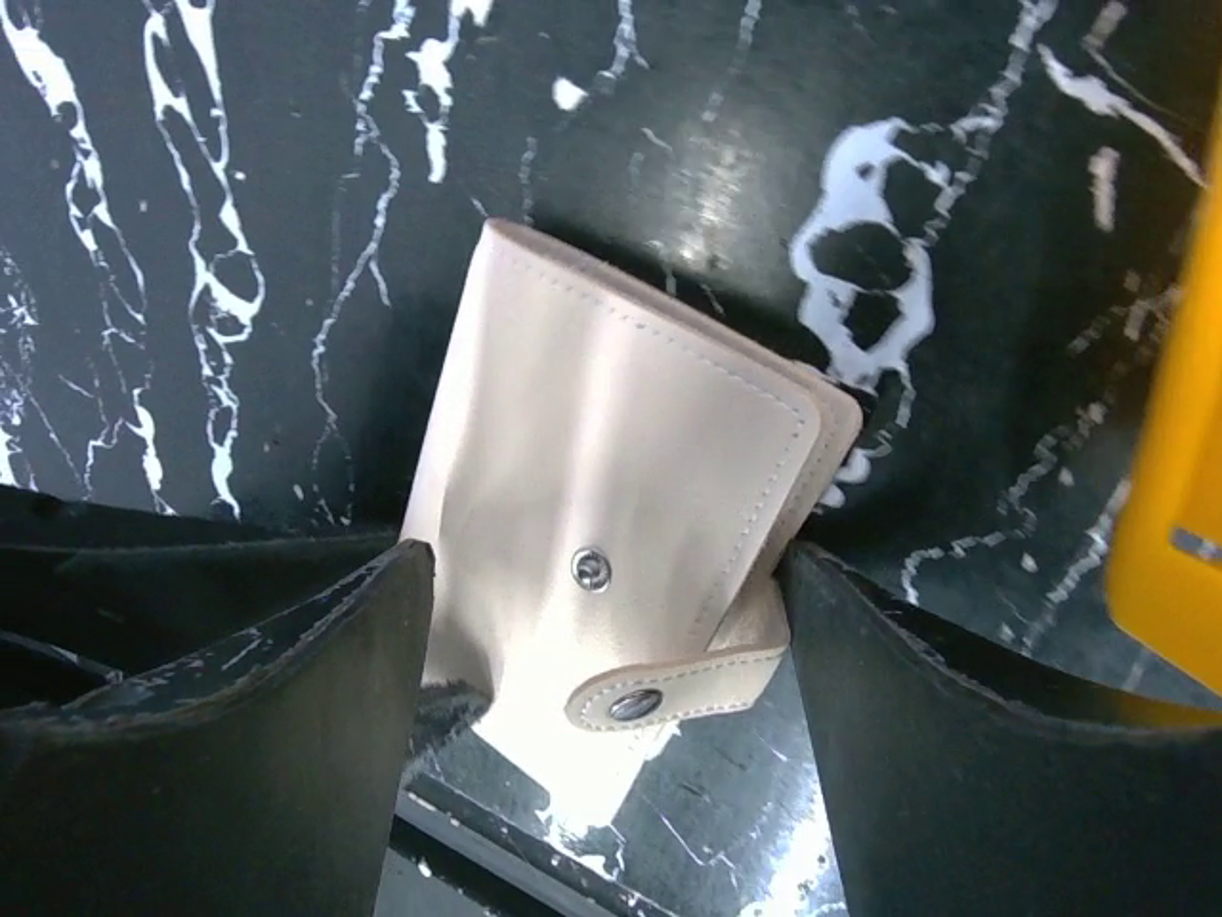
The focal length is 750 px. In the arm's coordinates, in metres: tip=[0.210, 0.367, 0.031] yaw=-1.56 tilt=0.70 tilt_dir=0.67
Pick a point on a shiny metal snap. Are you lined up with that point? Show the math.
Shiny metal snap: pixel (634, 705)
Spot straight below the gripper: (609, 564)
Gap right in the image ≈ 0.016 m
Gap up in the image ≈ -0.014 m
Image right, in the arm's axes = (cos(yaw), sin(yaw)) = (cos(-1.56), sin(-1.56)) = (0.011, -1.000)
Image up, in the arm's axes = (-sin(yaw), cos(yaw)) = (1.000, 0.011)
Move = gap right * image right + gap up * image up = 0.016 * (0.011, -1.000) + (-0.014) * (1.000, 0.011) = (-0.014, -0.016) m
Goal = tip + move = (0.210, 0.367) + (-0.014, -0.016) = (0.196, 0.351) m
Length of the move = sqrt((-0.014)^2 + (-0.016)^2) = 0.021 m
Lined up (within 0.02 m)? 0.021 >= 0.02, so no
